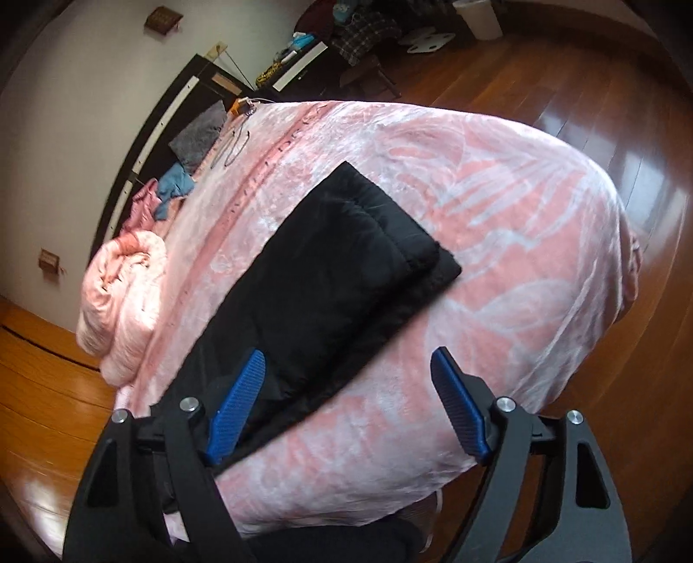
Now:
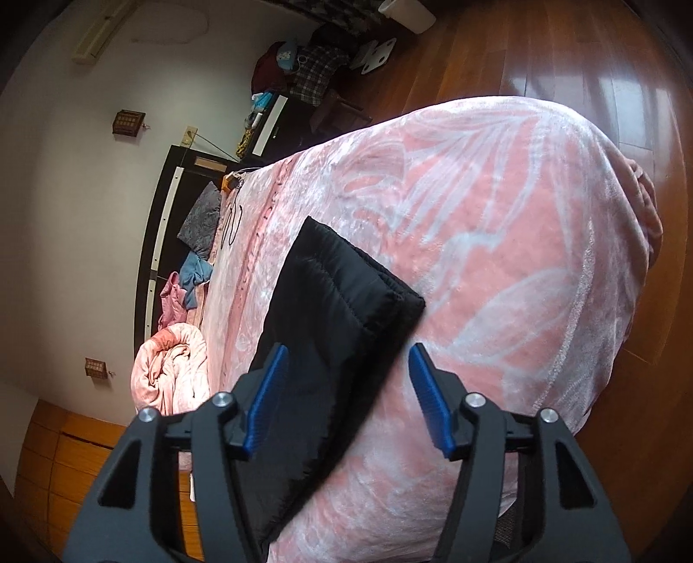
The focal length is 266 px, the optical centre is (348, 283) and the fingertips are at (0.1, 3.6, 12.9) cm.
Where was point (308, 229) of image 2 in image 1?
[345, 173]
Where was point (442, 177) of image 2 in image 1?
[498, 180]
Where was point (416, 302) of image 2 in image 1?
[455, 267]
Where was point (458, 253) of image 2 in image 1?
[500, 243]
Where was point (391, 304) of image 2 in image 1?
[434, 260]
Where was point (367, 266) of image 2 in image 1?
[412, 224]
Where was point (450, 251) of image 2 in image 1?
[493, 239]
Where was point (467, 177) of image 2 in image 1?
[519, 189]
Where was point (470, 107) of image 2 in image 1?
[535, 137]
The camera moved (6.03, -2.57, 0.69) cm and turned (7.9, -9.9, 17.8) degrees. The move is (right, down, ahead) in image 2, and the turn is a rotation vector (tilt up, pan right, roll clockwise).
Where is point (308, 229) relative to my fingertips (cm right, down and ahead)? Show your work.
In image 1: (345, 173)
Lens distortion: small
With the camera's turn undone = (345, 173) rotated by (-7.9, 9.9, -17.8) degrees = (363, 212)
Shift in x = 363 - 308 = 55 px
Pixels from centre = 363 - 348 = 15 px
Depth = (focal length * move right - pixels from centre * move ahead) / shift = (266 * 6.03 - 15 * 0.69) / 55 = (1603.98 - 10.35) / 55 = 1593.63 / 55 = 29.0 cm
Right of the camera = (x - centre x) * depth / focal length = (308 - 348) * 29.0 / 266 = -4.4 cm
Down from the camera = (y - centre y) * depth / focal length = (229 - 283) * 29.0 / 266 = -5.9 cm
Offset = (right, down, depth) - fingertips = (-4.4, -5.9, 29.0) - (0.1, 3.6, 12.9) = (-4.5, -9.5, 16.1) cm
Between the fingers? no
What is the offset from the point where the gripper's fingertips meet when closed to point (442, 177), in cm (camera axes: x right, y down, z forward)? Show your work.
In image 1: (498, 180)
Lens distortion: too large to triangulate
Estimated depth ≈ 16.8 cm
Right of the camera ≈ 6.6 cm
Down from the camera ≈ -7.5 cm
Offset = (right, down, depth) - fingertips = (6.6, -7.5, 16.8) - (0.1, 3.6, 12.9) = (6.5, -11.1, 3.9) cm
Between the fingers? no
